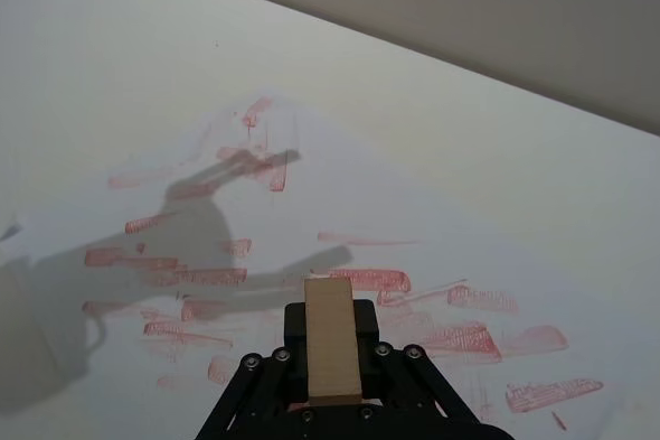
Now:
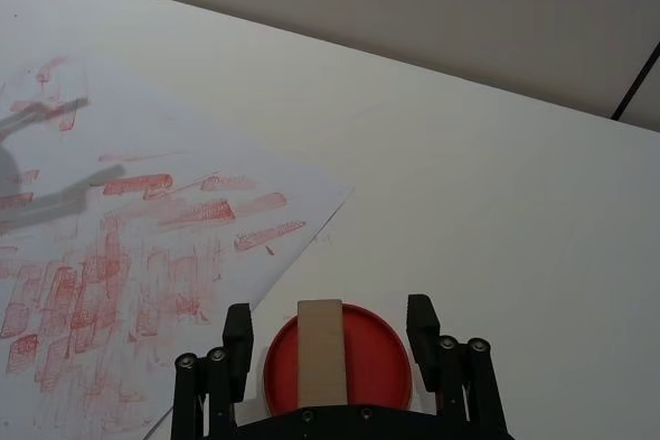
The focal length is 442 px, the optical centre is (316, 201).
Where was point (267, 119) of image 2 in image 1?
[521, 212]
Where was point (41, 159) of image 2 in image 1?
[253, 225]
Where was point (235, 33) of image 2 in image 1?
[462, 88]
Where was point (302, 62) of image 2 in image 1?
[553, 137]
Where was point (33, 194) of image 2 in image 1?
[246, 270]
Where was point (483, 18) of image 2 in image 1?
out of view
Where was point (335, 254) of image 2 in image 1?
out of view
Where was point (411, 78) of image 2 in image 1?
out of view
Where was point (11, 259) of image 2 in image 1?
[226, 359]
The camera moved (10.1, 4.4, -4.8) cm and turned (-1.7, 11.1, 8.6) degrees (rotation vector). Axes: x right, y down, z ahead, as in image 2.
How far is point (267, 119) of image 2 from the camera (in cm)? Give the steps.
In image 1: (521, 212)
Lens distortion: small
Without the rotation = (521, 212) rotated by (1.7, -11.1, -8.6) degrees = (423, 176)
Parallax in x = 423 - 267 = 156 px
Pixels from centre = 423 - 316 = 107 px
Depth = (focal length * move right - pixels from centre * move ahead) / parallax = (442 * 10.1 - 107 * (-4.8)) / 156 = (4464.2 - (-513.6)) / 156 = 4977.8 / 156 = 31.9 cm
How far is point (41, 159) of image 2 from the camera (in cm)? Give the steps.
In image 1: (253, 225)
Lens distortion: small
Without the rotation = (253, 225) rotated by (1.7, -11.1, -8.6) degrees = (166, 229)
Parallax in x = 166 - 41 = 125 px
Pixels from centre = 166 - 316 = -150 px
Depth = (focal length * move right - pixels from centre * move ahead) / parallax = (442 * 10.1 - (-150) * (-4.8)) / 125 = (4464.2 - 720) / 125 = 3744.2 / 125 = 30.0 cm
